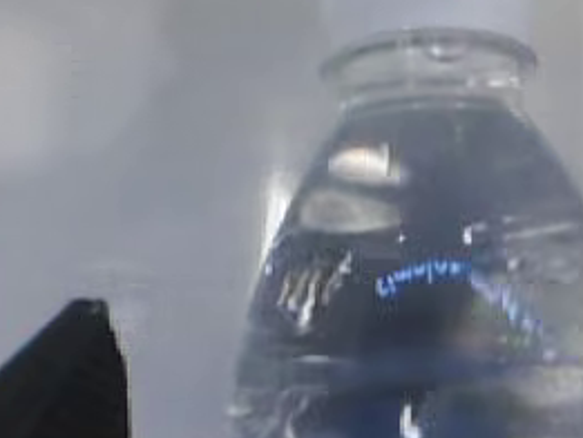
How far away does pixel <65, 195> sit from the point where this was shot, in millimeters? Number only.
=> 193
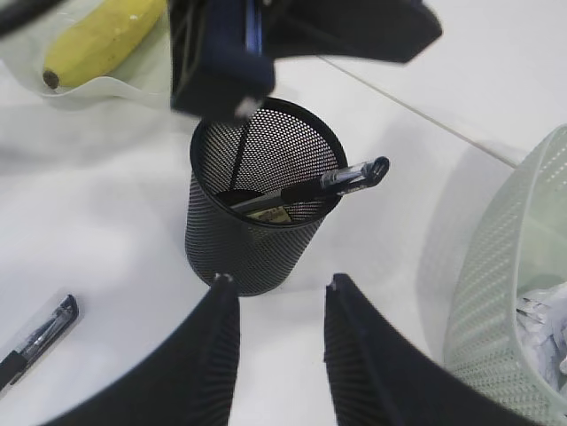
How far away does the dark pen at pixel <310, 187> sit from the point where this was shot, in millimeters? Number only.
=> 225
